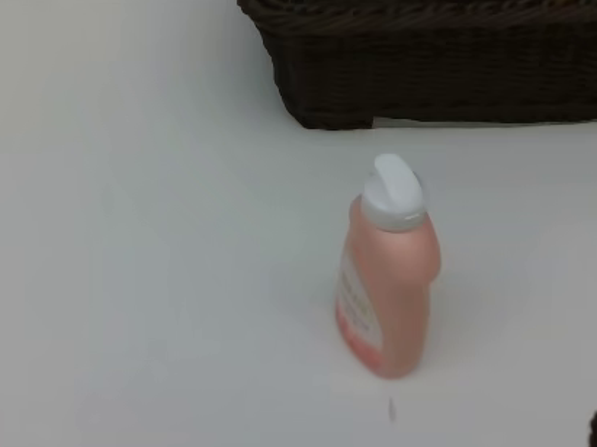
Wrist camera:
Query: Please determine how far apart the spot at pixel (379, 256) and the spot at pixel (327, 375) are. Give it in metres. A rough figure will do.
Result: The actual distance between the spot at pixel (379, 256) and the spot at pixel (327, 375) is close to 0.09 m.
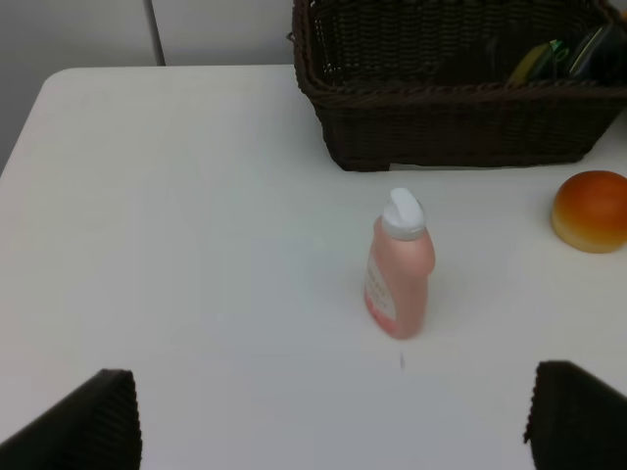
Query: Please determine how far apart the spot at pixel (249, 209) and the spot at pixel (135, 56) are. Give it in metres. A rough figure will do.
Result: The actual distance between the spot at pixel (249, 209) and the spot at pixel (135, 56) is close to 0.29 m.
